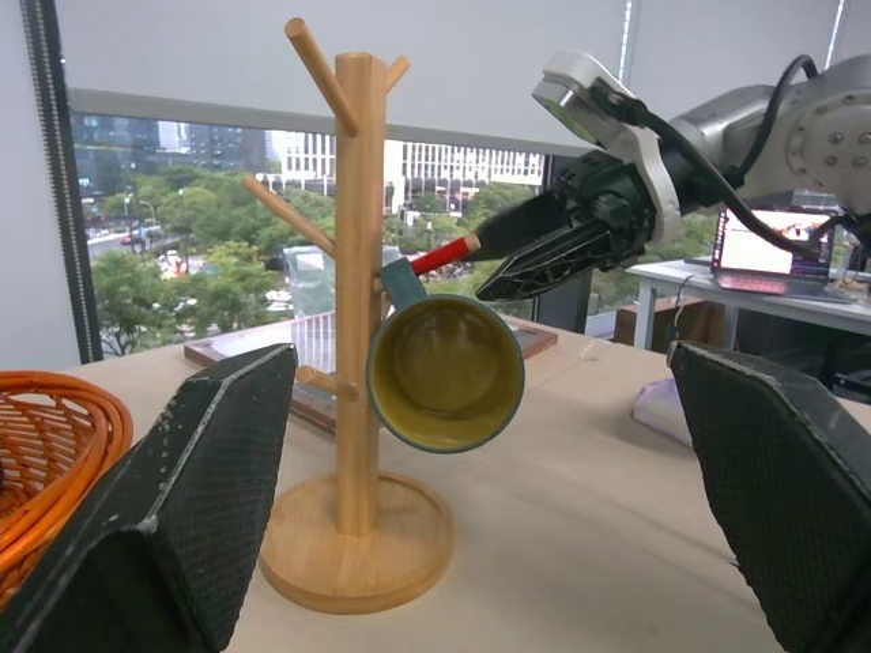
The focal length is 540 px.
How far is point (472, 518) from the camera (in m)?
0.365
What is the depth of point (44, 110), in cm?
64.2
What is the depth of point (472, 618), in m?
0.284
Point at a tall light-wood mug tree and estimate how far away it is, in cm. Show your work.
Pixel: (358, 340)
Edges: (354, 614), (381, 60)
Size in pixels = √((381 − 354)² + (614 − 60)²) = 555 px
Actual size ≈ 28.2 cm
Distance from the camera = focal length × actual size / size in pixels = 540 × 28.2 / 555 = 27.4 cm
